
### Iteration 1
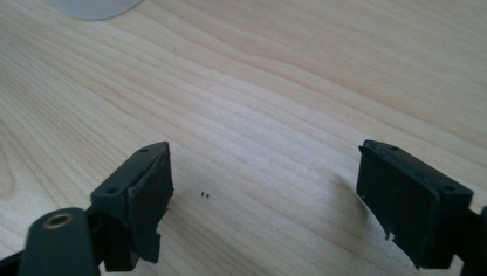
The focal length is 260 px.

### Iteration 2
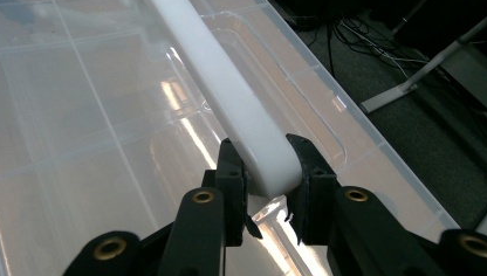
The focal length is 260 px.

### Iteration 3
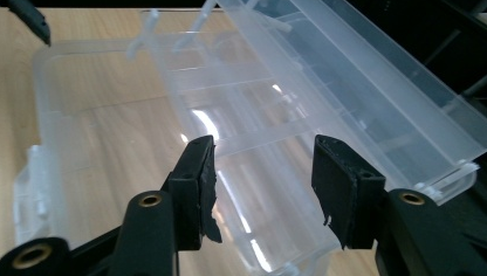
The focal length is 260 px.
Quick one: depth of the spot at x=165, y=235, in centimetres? 5.4 centimetres
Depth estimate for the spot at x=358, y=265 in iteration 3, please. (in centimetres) 31.9 centimetres
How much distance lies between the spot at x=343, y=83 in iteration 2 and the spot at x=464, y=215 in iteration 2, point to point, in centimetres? 87.0 centimetres
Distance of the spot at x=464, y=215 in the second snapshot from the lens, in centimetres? 121.3 centimetres
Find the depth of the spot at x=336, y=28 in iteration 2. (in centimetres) 166.3 centimetres
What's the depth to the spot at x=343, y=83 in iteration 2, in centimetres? 144.7 centimetres
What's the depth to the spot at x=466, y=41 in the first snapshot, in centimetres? 14.7 centimetres
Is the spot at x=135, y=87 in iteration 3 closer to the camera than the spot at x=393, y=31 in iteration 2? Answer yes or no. yes
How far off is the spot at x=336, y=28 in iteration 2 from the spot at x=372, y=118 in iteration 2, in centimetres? 68.8 centimetres
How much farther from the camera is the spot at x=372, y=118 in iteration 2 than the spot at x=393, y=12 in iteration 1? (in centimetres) 120.8 centimetres
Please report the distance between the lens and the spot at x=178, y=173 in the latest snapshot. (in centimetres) 7.4 centimetres
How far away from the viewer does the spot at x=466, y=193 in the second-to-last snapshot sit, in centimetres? 127.6 centimetres
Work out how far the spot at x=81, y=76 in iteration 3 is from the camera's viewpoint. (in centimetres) 38.3 centimetres
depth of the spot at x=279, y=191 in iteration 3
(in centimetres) 34.9 centimetres
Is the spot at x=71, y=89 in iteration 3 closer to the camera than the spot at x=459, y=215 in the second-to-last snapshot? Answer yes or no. yes
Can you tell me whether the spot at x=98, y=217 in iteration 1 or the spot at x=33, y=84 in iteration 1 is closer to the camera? the spot at x=98, y=217 in iteration 1
